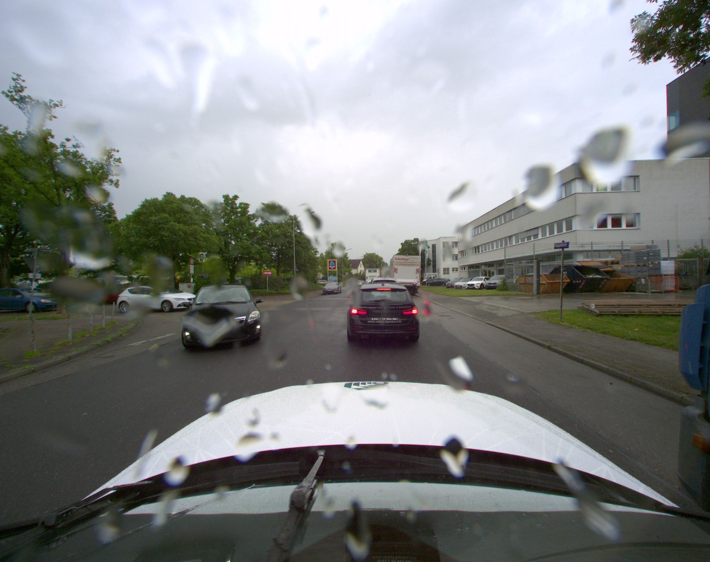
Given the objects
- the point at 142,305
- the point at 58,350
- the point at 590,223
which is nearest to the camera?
the point at 58,350

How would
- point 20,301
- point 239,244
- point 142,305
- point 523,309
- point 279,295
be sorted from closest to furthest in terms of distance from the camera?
1. point 523,309
2. point 142,305
3. point 20,301
4. point 239,244
5. point 279,295

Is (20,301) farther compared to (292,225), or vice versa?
(292,225)

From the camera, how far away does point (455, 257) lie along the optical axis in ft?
248

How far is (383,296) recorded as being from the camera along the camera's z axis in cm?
680

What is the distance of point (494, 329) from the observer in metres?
8.58

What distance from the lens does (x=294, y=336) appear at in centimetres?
748

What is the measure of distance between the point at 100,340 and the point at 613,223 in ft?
125

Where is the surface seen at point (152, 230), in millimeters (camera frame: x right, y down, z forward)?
(-14403, -3525, 19795)

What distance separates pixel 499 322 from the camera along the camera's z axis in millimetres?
9724

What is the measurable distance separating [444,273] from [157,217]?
68694mm

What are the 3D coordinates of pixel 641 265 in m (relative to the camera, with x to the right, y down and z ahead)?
(20.86, -1.08, 19.10)

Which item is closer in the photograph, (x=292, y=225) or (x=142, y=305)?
(x=142, y=305)

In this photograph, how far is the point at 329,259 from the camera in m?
62.7

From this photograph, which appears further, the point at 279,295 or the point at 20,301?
the point at 279,295

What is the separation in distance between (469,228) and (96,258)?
187ft

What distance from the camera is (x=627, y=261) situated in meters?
20.0

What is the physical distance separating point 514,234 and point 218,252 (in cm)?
3806

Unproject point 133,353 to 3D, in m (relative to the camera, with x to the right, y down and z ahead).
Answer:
(-4.98, 1.61, 6.26)

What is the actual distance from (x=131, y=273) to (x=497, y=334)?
36.4 metres

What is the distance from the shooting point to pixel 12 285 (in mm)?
24011

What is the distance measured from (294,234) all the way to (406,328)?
25.8m

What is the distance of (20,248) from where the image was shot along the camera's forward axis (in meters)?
29.5
